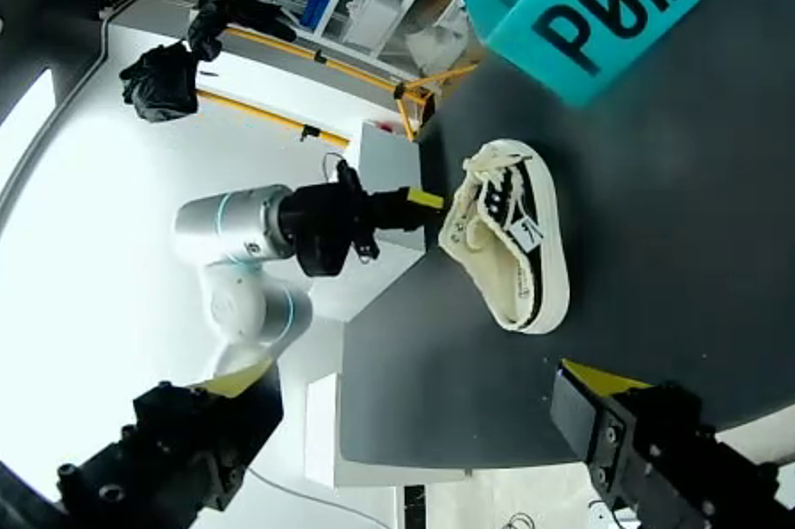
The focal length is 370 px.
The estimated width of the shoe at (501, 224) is 13.0 cm.
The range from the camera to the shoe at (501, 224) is 37.1 cm.
